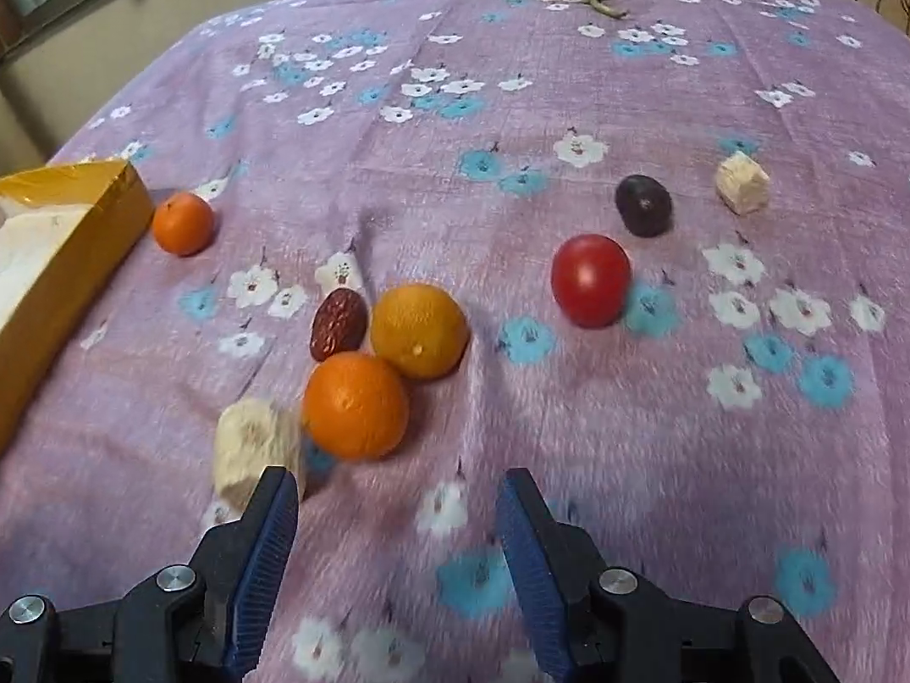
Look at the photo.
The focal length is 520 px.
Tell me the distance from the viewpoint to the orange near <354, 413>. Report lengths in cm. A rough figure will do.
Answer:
15 cm from the camera.
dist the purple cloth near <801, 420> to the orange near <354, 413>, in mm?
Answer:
The distance is about 151 mm.
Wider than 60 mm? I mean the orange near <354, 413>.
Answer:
no
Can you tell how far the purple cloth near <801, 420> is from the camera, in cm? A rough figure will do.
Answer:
The camera is 13 cm from the purple cloth near <801, 420>.
